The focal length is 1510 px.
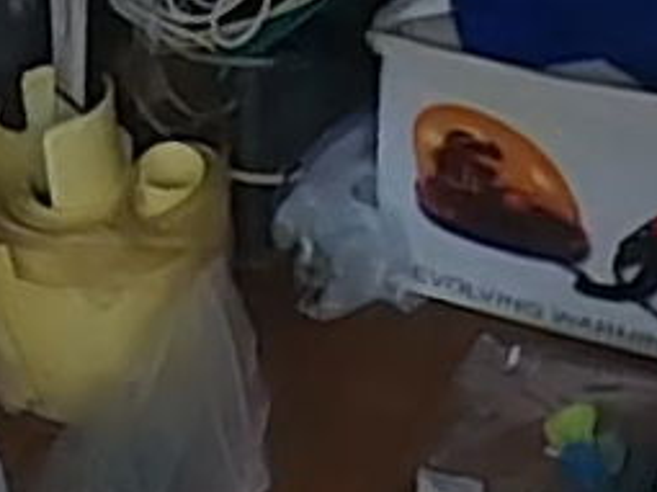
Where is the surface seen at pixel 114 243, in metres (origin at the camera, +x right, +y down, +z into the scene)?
(-0.086, -0.001, 0.605)

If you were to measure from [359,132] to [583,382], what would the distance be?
0.479ft

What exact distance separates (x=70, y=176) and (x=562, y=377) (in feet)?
0.741

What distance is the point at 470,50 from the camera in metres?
0.621

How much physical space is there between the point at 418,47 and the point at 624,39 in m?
0.081

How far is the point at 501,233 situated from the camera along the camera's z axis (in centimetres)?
67.2

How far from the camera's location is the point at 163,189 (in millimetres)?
637

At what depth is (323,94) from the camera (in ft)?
2.345

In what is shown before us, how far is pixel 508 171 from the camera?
0.647m

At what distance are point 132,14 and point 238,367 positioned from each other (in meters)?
0.185

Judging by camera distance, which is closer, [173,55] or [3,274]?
[3,274]

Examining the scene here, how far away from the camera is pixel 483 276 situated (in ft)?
2.279

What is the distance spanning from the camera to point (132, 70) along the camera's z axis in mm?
672

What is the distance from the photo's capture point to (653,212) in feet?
2.073

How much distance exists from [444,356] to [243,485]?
8.25 inches

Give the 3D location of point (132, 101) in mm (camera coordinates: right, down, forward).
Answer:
(-88, -65, 682)

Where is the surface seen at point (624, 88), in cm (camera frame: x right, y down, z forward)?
(11.6, -6.1, 61.5)

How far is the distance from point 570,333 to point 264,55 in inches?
7.36

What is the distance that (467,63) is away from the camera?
620 mm
